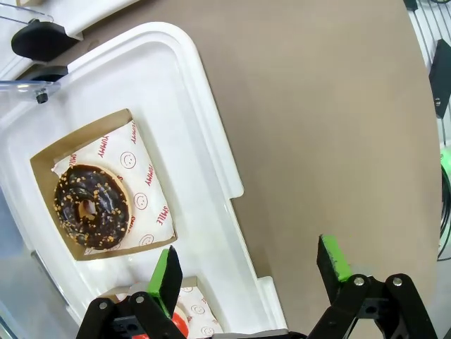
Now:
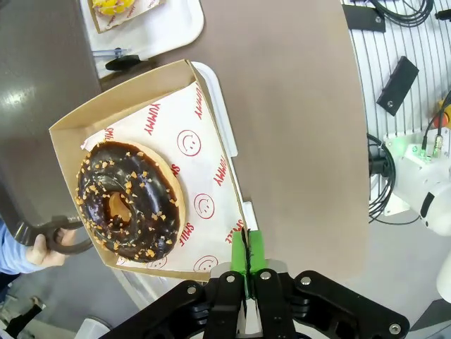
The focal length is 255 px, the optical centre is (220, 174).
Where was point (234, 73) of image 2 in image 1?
[264, 35]
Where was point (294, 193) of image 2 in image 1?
[363, 234]
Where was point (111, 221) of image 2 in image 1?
moved
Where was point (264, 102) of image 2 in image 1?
[317, 84]
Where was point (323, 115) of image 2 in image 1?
[397, 105]
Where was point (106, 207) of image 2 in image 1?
moved
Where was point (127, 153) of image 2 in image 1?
moved
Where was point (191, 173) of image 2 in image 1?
moved
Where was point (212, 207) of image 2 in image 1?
moved
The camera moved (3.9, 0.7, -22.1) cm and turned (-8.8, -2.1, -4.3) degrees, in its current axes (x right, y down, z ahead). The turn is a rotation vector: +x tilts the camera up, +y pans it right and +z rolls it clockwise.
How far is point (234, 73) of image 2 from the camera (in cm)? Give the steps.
Same point in image 1: (264, 35)
Lens distortion: too large to triangulate
Depth by eye ≈ 42.3 cm
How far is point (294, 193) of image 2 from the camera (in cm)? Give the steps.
Same point in image 1: (363, 234)
Lens distortion: too large to triangulate
Depth by eye ≈ 51.4 cm
